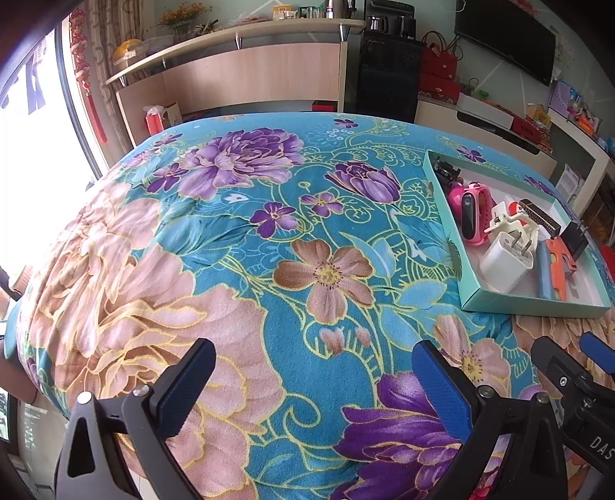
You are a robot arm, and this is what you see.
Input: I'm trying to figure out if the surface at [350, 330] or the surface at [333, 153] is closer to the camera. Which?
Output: The surface at [350, 330]
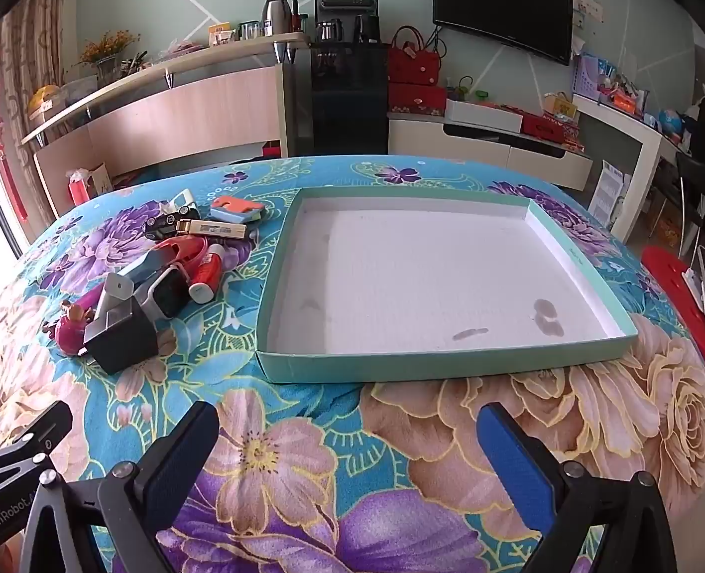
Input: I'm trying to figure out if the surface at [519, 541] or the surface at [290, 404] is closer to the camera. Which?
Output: The surface at [519, 541]
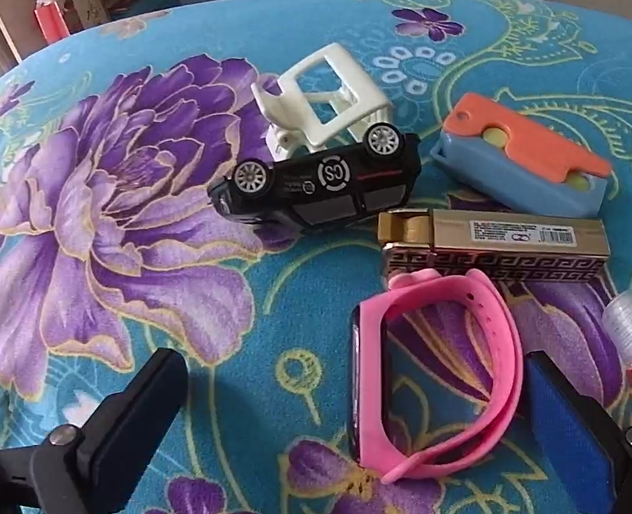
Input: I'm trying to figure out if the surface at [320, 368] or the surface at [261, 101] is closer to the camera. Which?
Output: The surface at [320, 368]
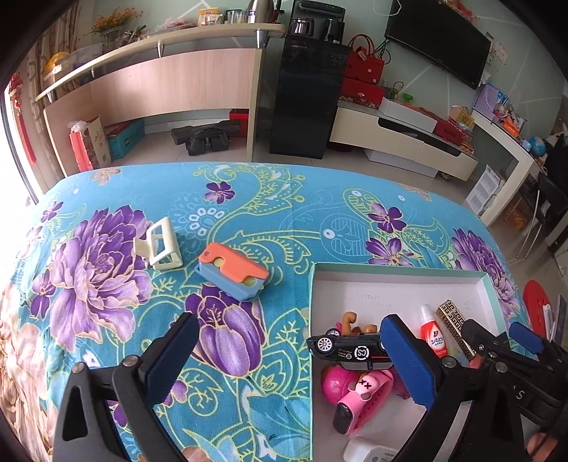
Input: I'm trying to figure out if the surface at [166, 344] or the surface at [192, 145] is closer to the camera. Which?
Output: The surface at [166, 344]
